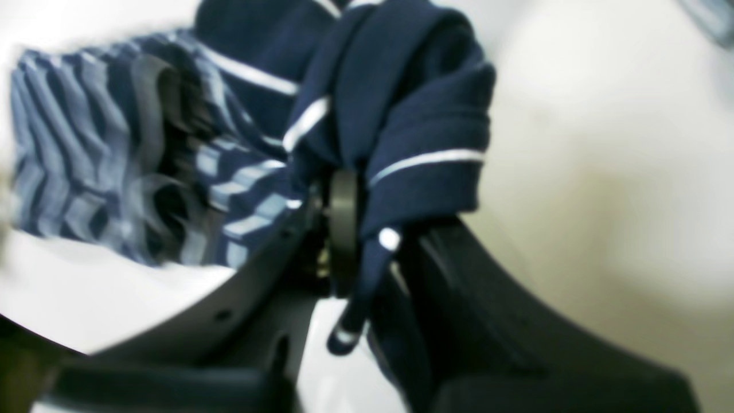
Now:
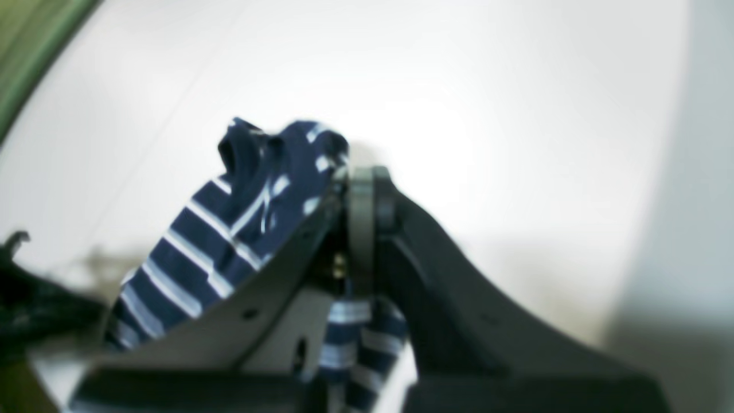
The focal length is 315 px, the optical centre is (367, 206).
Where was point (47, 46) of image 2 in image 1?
out of view
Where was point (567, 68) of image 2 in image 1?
out of view
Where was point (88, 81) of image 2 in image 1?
out of view
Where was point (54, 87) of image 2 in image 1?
out of view
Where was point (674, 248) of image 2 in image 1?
out of view
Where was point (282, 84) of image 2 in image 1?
out of view
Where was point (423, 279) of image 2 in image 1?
on the gripper
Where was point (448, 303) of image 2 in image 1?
on the gripper
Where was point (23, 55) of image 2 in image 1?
out of view
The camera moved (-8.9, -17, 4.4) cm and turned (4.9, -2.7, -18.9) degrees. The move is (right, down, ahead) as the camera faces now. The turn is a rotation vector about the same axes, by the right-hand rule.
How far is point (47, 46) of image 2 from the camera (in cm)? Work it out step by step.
Same point in image 1: out of view, so can't triangulate
Depth by eye ~ 42.5 cm
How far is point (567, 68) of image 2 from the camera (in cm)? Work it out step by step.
Same point in image 1: out of view, so can't triangulate
Depth by eye ~ 24.3 cm
